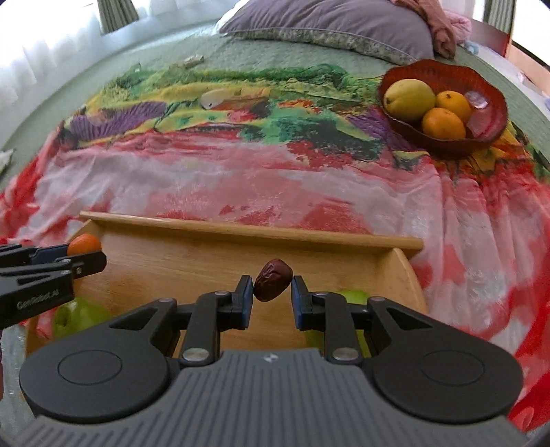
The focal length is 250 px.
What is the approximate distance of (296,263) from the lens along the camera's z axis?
8.43 inches

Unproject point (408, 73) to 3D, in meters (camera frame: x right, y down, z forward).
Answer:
(0.238, -0.255, 0.348)

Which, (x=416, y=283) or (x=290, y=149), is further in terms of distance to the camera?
(x=290, y=149)

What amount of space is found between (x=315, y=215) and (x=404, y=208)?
9.5 cm

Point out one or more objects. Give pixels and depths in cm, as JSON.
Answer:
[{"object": "date", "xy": [273, 280], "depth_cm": 14.1}, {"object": "tray", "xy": [213, 261], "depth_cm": 22.3}, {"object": "red bowl", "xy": [443, 74], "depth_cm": 31.7}]

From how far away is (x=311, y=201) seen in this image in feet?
0.863

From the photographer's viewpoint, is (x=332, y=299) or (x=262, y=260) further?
(x=262, y=260)

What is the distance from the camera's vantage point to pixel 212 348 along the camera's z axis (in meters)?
0.060

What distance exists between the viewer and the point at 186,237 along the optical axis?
0.776 feet

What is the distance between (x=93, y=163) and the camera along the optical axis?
1.097 ft

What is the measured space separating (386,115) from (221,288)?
0.305 meters

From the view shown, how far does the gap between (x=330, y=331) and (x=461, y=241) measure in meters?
0.220

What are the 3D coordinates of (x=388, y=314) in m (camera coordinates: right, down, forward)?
(0.039, 0.032, 0.075)

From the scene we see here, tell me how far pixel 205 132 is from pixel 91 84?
2.725 ft

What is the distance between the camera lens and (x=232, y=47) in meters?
0.642

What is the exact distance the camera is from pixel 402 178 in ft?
0.864

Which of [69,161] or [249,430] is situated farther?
[69,161]

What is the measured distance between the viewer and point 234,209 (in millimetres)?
267
